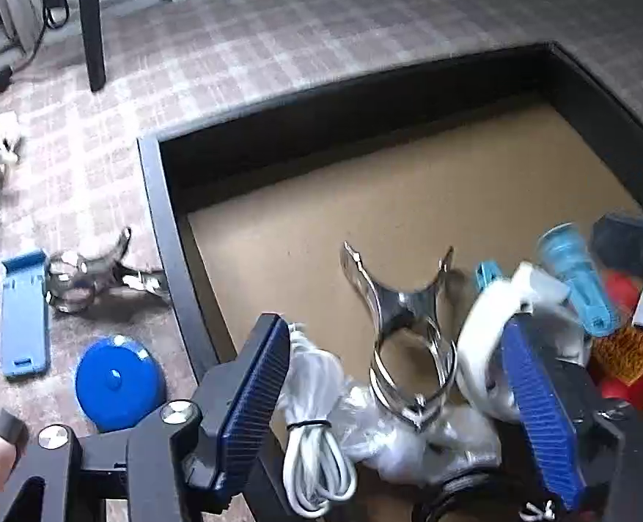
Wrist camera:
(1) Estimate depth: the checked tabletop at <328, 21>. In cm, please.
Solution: I'd say 37.6cm.
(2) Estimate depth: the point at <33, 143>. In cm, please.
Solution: I'd say 30.3cm.
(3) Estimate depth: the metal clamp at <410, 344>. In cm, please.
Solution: I'd say 22.1cm.
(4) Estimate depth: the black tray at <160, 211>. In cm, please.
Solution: I'd say 21.3cm.
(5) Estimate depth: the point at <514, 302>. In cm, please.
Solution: I'd say 17.4cm.
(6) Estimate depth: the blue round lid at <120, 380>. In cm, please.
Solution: I'd say 20.5cm.
